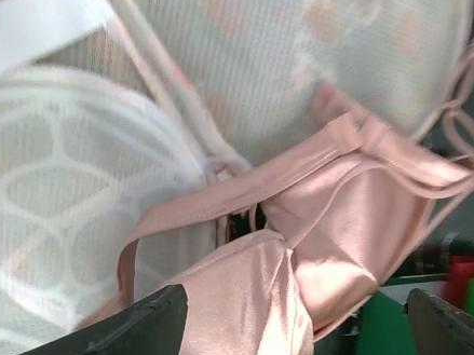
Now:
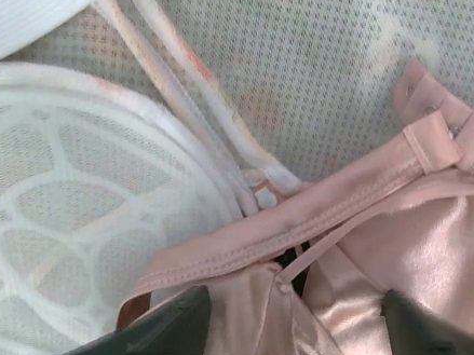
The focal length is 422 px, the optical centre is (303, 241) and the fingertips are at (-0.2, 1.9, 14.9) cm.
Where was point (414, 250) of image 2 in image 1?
[338, 207]
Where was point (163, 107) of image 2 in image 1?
[156, 105]
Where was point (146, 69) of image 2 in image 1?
[143, 77]
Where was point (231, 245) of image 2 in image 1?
[213, 201]
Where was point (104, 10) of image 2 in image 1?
[112, 30]
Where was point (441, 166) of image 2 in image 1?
[350, 150]
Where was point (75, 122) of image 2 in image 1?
[80, 115]
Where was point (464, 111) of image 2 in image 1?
[365, 113]
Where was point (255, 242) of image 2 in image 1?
[231, 198]
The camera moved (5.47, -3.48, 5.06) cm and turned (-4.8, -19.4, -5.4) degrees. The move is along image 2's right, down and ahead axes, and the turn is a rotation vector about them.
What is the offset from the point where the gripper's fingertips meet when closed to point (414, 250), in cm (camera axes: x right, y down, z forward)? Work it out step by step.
Match in image 1: (338, 207)
Lens distortion: small
Corrected for the turn = (338, 207) rotated by (4.8, 19.4, 5.4) degrees = (499, 177)
Parallax in x = 499 - 414 = 85 px
Pixels from centre = 499 - 303 = 196 px
Depth = (focal length × move right - pixels from centre × move ahead) / parallax = (422 × 5.47 - 196 × 5.06) / 85 = (2308.34 - 991.76) / 85 = 1316.58 / 85 = 15.5 cm
Right of the camera = (x - centre x) × depth / focal length = (414 - 303) × 15.5 / 422 = 4.1 cm
Down from the camera = (y - centre y) × depth / focal length = (250 - 241) × 15.5 / 422 = 0.3 cm
Offset = (right, down, depth) - fingertips = (4.1, 0.3, 15.5) - (-0.2, 1.9, 14.9) = (4.3, -1.6, 0.6) cm
Between the fingers? no
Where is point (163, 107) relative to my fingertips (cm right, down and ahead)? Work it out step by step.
Match in image 1: (156, 105)
Lens distortion: small
Corrected for the turn = (156, 105) rotated by (4.8, 19.4, 5.4) degrees = (317, 66)
Parallax in x = 317 - 163 = 154 px
Pixels from centre = 317 - 303 = 14 px
Depth = (focal length × move right - pixels from centre × move ahead) / parallax = (422 × 5.47 - 14 × 5.06) / 154 = (2308.34 - 70.84) / 154 = 2237.5 / 154 = 14.5 cm
Right of the camera = (x - centre x) × depth / focal length = (163 - 303) × 14.5 / 422 = -4.8 cm
Down from the camera = (y - centre y) × depth / focal length = (107 - 241) × 14.5 / 422 = -4.6 cm
Offset = (right, down, depth) - fingertips = (-4.8, -4.6, 14.5) - (-0.2, 1.9, 14.9) = (-4.6, -6.5, -0.4) cm
Between the fingers? no
